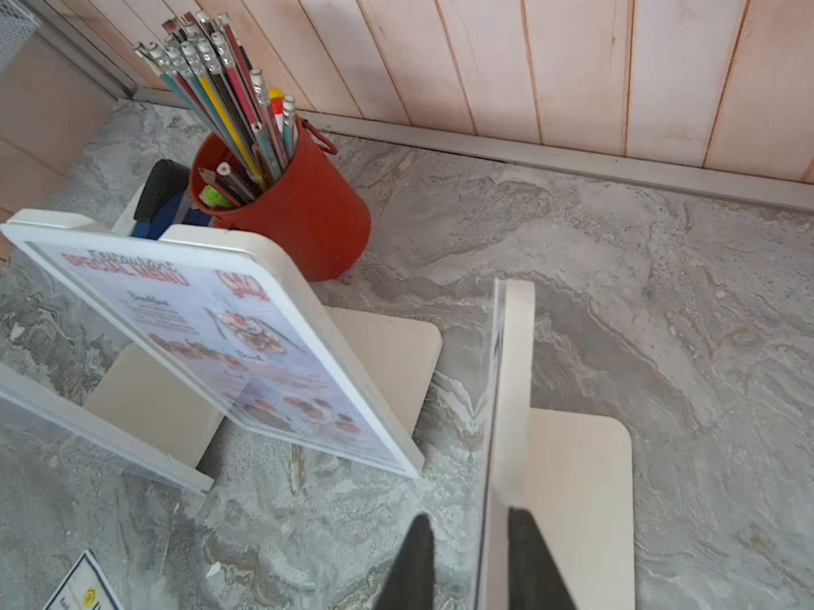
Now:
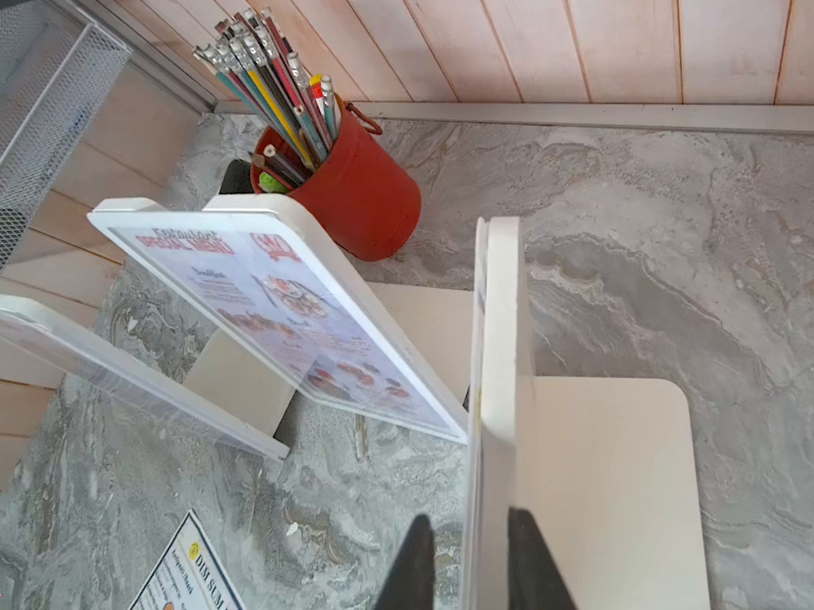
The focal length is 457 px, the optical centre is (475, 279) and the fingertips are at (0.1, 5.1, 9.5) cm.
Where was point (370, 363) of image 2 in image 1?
[323, 398]
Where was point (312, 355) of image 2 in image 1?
[257, 386]
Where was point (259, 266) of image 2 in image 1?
[216, 300]
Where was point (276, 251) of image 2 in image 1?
[242, 289]
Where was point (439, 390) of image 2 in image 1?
[392, 425]
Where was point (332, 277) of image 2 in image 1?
[303, 318]
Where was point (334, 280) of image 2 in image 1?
[304, 321]
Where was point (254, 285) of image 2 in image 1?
[204, 317]
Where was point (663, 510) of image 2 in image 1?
[602, 542]
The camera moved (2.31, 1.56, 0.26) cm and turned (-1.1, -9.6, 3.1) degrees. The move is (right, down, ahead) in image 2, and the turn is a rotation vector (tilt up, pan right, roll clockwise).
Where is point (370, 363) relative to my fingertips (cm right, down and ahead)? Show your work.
In image 1: (323, 398)
Lens distortion: small
With the camera's turn undone = (323, 398) rotated by (1.1, 9.6, -3.1) degrees = (411, 390)
Parallax in x = 411 - 370 = 41 px
Pixels from centre = 411 - 475 = -64 px
Depth = (focal length · move right - pixels from centre · move ahead) / parallax = (457 · 2.31 - (-64) · 0.26) / 41 = (1055.67 - (-16.64)) / 41 = 1072.31 / 41 = 26.2 cm
Right of the camera ≈ -6.0 cm
Down from the camera ≈ 4.5 cm
From the fingertips = (right, down, depth) - fingertips = (-6.0, 4.5, 26.2) - (0.1, 5.1, 9.5) = (-6.1, -0.6, 16.7) cm
Between the fingers? no
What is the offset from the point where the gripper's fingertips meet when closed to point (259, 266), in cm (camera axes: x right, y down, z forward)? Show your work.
In image 1: (216, 300)
Lens distortion: small
With the camera's turn undone = (216, 300) rotated by (1.1, 9.6, -3.1) degrees = (310, 301)
Parallax in x = 310 - 259 = 51 px
Pixels from centre = 310 - 475 = -165 px
Depth = (focal length · move right - pixels from centre · move ahead) / parallax = (457 · 2.31 - (-165) · 0.26) / 51 = (1055.67 - (-42.9)) / 51 = 1098.57 / 51 = 21.5 cm
Right of the camera = (x - centre x) · depth / focal length = (259 - 475) · 21.5 / 457 = -10.2 cm
Down from the camera = (y - centre y) · depth / focal length = (266 - 279) · 21.5 / 457 = -0.6 cm
From the fingertips = (right, down, depth) - fingertips = (-10.2, -0.6, 21.5) - (0.1, 5.1, 9.5) = (-10.3, -5.7, 12.0) cm
Between the fingers? no
